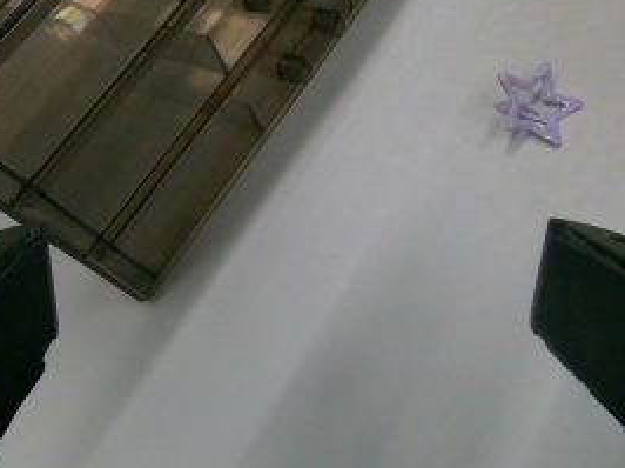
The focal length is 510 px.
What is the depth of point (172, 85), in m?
0.165
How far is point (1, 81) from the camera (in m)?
0.124
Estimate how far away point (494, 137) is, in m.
0.176
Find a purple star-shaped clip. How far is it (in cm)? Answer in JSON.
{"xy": [534, 109], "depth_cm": 17.5}
